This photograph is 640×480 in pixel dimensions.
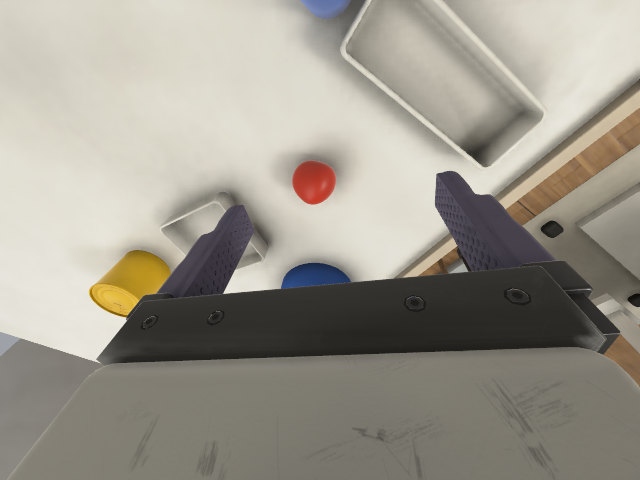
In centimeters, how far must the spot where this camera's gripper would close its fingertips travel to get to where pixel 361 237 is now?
29.0

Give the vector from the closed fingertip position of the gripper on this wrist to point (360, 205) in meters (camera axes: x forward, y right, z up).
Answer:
(0.246, 0.054, 0.033)

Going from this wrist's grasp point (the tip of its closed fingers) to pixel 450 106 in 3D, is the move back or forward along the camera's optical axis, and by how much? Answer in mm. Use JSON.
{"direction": "forward", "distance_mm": 152}

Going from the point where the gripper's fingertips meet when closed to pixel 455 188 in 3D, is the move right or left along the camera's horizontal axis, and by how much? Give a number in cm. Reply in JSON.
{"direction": "right", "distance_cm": 5.4}

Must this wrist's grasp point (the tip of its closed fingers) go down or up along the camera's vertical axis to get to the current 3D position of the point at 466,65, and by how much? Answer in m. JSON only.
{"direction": "up", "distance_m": 0.170}

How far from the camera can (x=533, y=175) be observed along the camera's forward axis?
1.095ft

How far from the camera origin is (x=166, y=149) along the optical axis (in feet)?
1.203

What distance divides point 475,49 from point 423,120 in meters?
0.074

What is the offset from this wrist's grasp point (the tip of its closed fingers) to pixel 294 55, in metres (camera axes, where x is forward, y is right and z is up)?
(0.137, -0.038, 0.189)

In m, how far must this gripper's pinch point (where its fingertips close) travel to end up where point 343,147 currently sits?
0.222

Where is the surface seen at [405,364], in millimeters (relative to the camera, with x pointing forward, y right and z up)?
(47, 16, -23)

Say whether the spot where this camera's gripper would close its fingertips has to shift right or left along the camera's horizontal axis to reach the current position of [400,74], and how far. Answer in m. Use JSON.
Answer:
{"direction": "right", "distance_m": 0.082}

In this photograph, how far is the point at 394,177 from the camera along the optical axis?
36.6 cm

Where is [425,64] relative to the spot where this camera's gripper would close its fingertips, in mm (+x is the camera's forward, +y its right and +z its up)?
(129, 107, 173)

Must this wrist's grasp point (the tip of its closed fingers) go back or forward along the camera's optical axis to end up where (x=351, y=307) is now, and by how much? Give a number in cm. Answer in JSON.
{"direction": "back", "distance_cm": 9.0}

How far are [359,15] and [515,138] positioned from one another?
213 mm

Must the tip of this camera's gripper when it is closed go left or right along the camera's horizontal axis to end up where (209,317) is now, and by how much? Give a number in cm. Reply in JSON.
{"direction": "left", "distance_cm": 3.9}

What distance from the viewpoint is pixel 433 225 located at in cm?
40.9

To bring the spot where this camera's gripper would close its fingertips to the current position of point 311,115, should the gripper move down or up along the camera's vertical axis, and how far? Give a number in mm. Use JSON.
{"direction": "up", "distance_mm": 138}

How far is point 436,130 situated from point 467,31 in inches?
3.36
